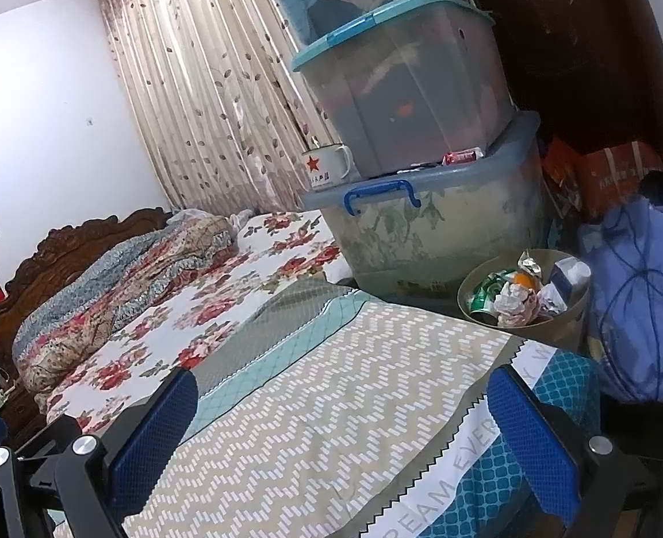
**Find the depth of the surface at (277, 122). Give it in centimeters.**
Depth: 154.1 cm.

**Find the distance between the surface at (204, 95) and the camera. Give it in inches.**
67.6 in.

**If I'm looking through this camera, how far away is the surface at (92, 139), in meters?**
Roughly 2.070 m.

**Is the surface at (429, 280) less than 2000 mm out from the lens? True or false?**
true

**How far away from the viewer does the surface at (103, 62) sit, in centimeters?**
Close to 204.1 cm.

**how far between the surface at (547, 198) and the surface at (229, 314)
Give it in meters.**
Roughly 1.041 m in a straight line.

